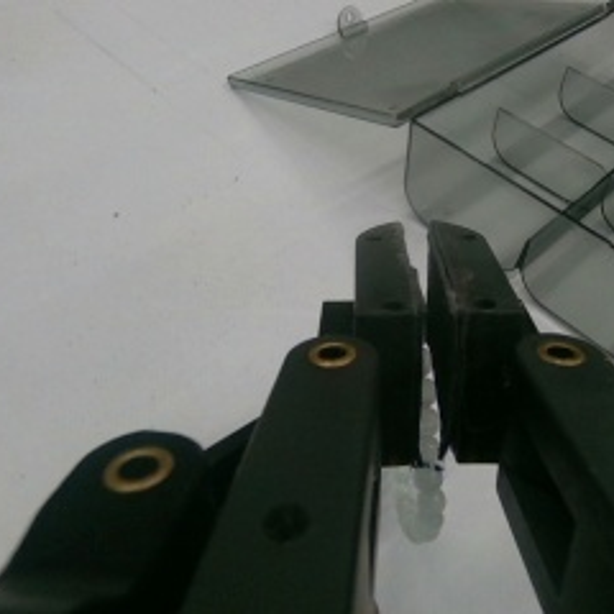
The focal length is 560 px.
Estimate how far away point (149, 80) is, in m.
0.283
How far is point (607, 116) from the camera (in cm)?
29.7
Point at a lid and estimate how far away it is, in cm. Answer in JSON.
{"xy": [385, 70], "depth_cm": 30.8}
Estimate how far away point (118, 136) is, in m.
0.253
